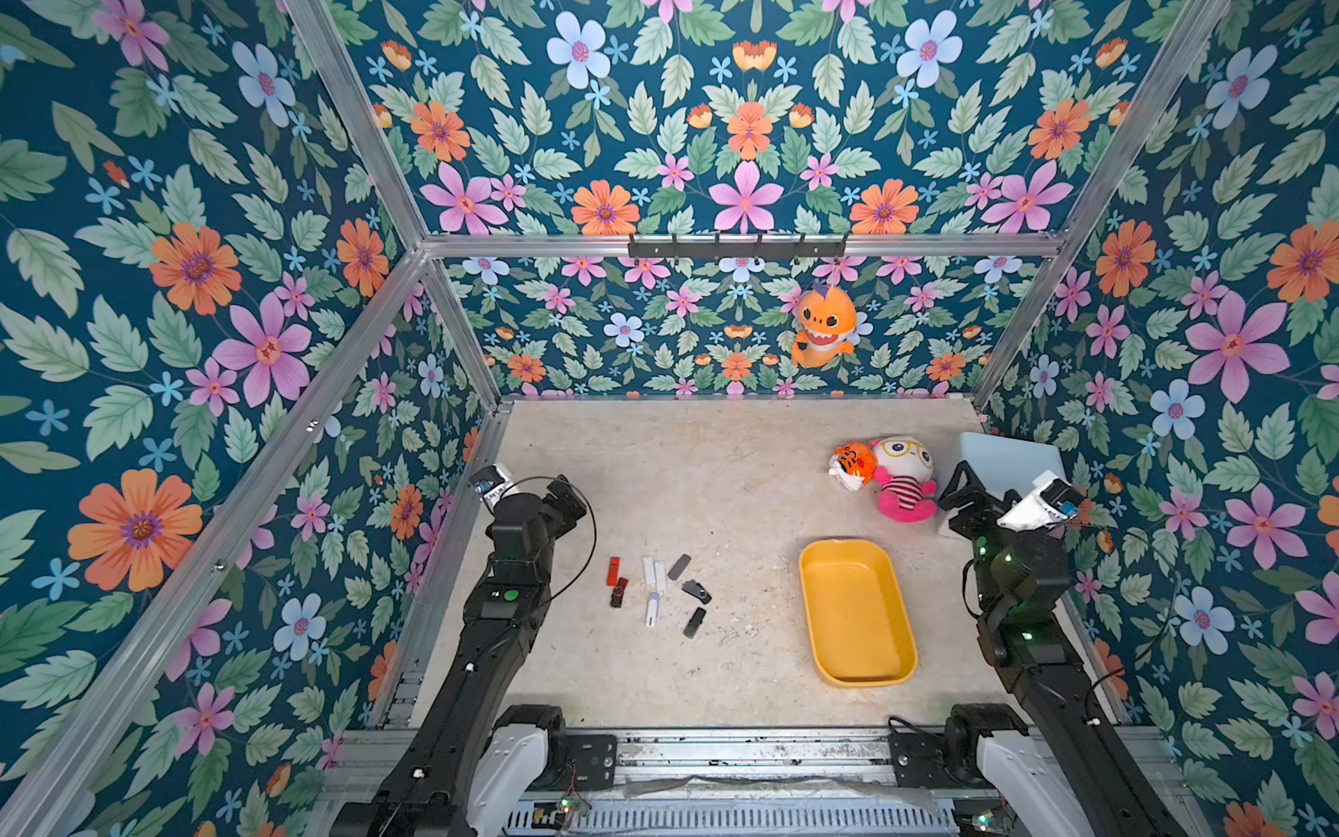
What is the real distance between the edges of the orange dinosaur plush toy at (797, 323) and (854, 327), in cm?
11.0
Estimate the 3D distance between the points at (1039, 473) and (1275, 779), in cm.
46.3
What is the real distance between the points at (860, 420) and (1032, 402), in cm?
35.1
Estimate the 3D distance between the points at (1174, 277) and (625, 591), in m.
1.00
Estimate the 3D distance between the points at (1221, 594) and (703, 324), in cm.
94.6
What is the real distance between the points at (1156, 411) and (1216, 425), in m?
0.10
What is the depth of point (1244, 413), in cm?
66.0
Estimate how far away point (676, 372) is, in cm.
121.6
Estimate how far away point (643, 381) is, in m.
1.23
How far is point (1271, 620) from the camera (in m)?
0.63
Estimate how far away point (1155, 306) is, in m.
0.78
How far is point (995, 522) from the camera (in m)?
0.67
